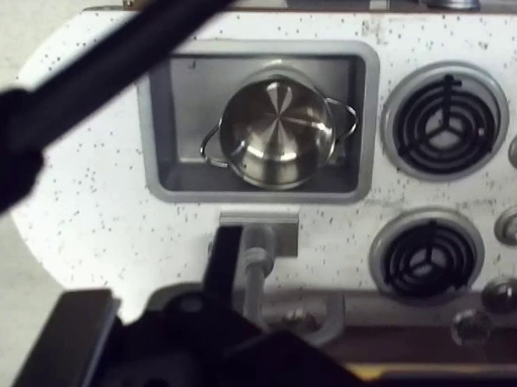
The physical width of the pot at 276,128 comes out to 13.0 centimeters.
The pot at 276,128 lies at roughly 63.9 centimeters from the camera.
